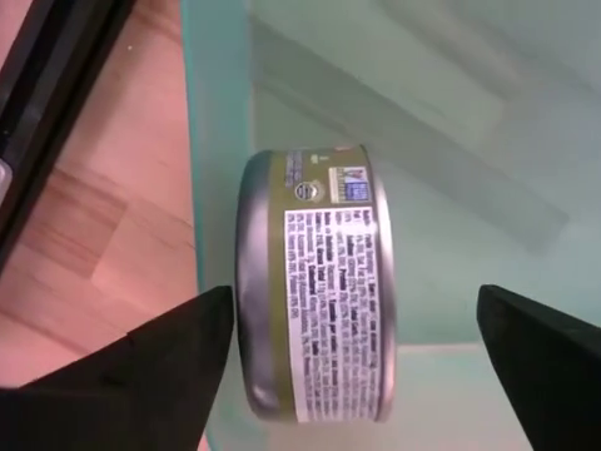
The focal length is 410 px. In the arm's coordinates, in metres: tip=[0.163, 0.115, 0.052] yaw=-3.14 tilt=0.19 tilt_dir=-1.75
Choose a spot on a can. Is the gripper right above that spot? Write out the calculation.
Can: pixel (317, 287)
Where the gripper would land: (358, 300)
Offset right in the image ≈ -0.012 m
Offset up in the image ≈ 0.008 m
Image right, in the arm's axes = (cos(yaw), sin(yaw)) = (cos(-3.14), sin(-3.14)) = (-1.000, -0.002)
Image up, in the arm's axes = (-sin(yaw), cos(yaw)) = (0.002, -1.000)
Move = offset right × image right + offset up × image up = -0.012 × (-1.000, -0.002) + 0.008 × (0.002, -1.000) = (0.012, -0.008) m
Target = tip + move = (0.163, 0.115) + (0.012, -0.008) = (0.175, 0.107) m
Distance to move = √(0.012² + (-0.008)²) = 0.014 m
Lined up (within 0.02 m)? 0.014 < 0.02, so yes
